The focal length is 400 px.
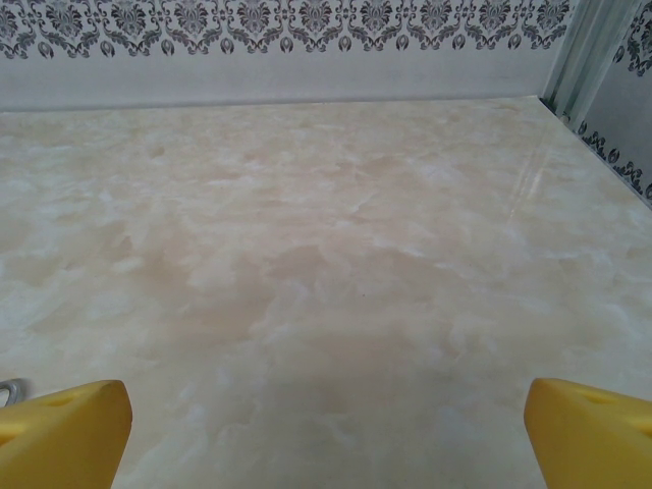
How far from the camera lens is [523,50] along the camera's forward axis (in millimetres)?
424

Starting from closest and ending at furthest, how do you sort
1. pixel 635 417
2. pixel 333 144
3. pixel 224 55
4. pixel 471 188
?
pixel 635 417, pixel 471 188, pixel 333 144, pixel 224 55

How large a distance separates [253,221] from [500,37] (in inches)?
13.32

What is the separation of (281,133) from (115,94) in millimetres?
206

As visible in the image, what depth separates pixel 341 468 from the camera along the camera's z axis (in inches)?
6.44

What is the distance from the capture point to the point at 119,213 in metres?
0.279

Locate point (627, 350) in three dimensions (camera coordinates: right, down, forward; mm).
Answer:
(154, 52, 203)

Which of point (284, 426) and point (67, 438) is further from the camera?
point (284, 426)

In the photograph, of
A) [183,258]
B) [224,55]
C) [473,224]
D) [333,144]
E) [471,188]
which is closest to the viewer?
[183,258]

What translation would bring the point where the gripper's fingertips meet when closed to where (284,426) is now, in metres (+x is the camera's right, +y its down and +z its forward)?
(-0.019, 0.043, 0.082)

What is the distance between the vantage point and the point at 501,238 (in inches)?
10.33

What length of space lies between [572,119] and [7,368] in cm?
54.3

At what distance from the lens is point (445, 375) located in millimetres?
193

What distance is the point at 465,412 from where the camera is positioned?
18.0cm

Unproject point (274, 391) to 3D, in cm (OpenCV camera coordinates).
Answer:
(-2.4, 6.7, 18.7)

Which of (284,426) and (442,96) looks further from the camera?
(442,96)

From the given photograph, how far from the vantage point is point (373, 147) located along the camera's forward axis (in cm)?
34.4

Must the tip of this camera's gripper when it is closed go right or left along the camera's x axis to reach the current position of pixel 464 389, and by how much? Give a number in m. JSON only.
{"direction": "right", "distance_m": 0.064}

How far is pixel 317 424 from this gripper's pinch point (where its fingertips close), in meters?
0.093

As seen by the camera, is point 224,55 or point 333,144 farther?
point 224,55

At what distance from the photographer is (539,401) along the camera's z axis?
3.53 inches

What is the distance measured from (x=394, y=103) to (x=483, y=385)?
300 millimetres

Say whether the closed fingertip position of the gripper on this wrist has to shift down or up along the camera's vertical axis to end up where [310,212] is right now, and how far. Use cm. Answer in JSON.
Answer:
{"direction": "up", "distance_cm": 6.1}

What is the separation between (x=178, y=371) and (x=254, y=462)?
0.192 feet

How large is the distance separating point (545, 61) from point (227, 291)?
0.426m

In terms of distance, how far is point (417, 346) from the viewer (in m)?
0.204

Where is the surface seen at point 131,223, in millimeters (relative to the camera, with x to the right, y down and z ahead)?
(-132, -17, 271)
